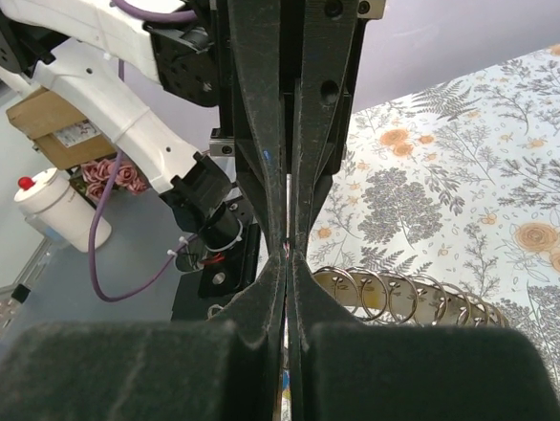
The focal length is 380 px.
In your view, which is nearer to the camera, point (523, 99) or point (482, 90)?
point (523, 99)

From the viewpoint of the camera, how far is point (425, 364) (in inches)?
1.22

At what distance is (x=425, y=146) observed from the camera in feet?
1.836

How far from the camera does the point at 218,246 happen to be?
0.561 m

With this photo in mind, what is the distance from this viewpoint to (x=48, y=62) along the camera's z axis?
402 mm

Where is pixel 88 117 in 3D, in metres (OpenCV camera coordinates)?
(-0.227, -0.110, 0.448)

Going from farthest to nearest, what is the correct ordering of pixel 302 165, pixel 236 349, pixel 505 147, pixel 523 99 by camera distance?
pixel 523 99
pixel 505 147
pixel 302 165
pixel 236 349

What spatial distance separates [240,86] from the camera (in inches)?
6.46

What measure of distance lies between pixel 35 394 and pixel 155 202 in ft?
2.616

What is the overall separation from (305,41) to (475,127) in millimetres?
478

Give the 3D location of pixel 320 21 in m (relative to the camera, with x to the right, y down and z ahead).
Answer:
(0.017, -0.078, 0.155)

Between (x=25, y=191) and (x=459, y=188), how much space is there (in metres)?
0.715

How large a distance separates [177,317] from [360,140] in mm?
405

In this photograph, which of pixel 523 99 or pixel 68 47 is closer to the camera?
pixel 68 47

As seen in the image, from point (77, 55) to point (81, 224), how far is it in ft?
1.289

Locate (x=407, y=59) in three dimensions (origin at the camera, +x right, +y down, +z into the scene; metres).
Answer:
(0.241, -0.284, 0.698)

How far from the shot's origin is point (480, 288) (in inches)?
14.68

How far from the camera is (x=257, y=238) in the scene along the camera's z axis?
572mm

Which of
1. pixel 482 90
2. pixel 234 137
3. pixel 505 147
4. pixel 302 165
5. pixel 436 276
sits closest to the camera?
pixel 302 165

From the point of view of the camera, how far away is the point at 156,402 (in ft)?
0.099

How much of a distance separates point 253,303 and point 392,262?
378 mm

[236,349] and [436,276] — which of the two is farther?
[436,276]

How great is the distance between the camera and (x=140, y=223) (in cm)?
75.5
